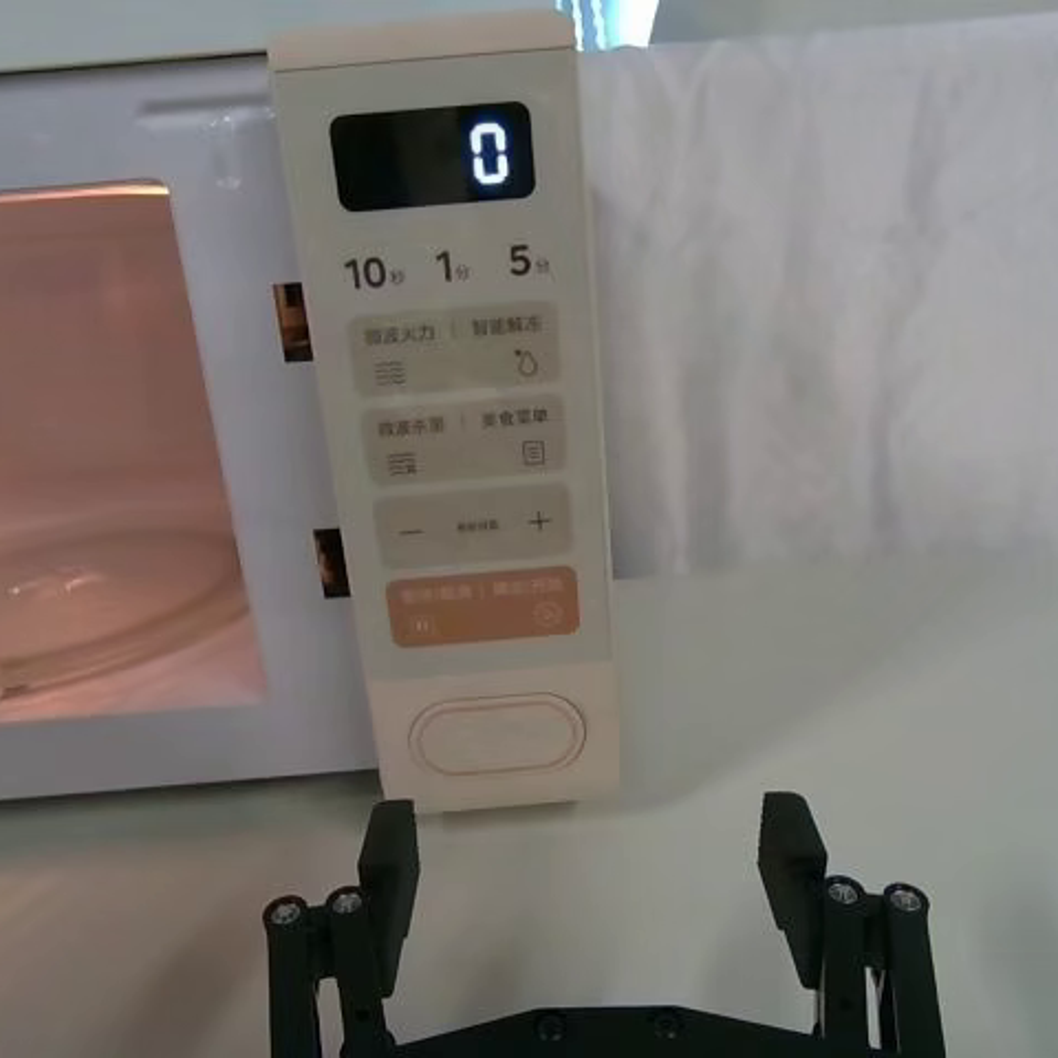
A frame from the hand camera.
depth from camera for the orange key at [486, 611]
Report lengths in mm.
About 268 millimeters.
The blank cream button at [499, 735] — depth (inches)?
11.2 inches, roughly.
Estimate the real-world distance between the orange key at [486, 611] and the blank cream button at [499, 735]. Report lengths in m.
~0.044 meters
